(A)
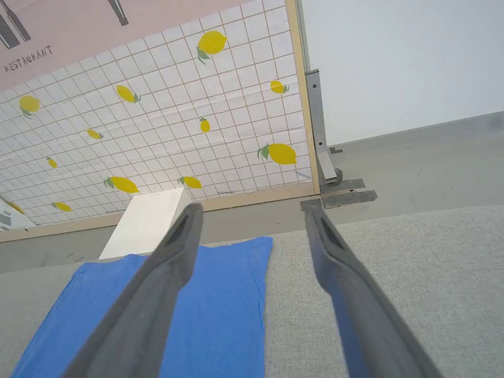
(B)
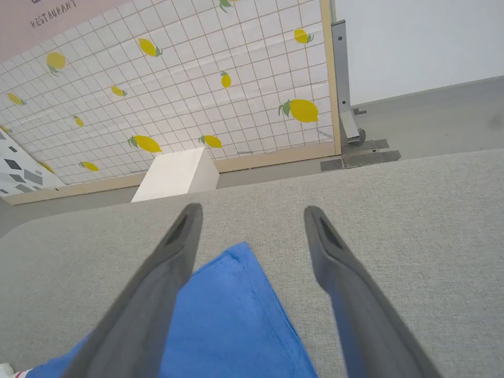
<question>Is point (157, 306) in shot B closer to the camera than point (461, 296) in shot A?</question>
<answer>Yes</answer>
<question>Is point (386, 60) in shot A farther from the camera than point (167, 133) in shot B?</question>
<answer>No</answer>
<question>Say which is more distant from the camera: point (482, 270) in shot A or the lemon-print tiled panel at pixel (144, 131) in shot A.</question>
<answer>The lemon-print tiled panel at pixel (144, 131) in shot A</answer>
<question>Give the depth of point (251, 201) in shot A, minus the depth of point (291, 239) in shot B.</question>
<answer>26.1 in</answer>
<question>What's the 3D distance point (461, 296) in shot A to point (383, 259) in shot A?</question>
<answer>About 3.3 in</answer>
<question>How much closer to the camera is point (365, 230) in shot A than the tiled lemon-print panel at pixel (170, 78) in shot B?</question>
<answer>16.0 in</answer>
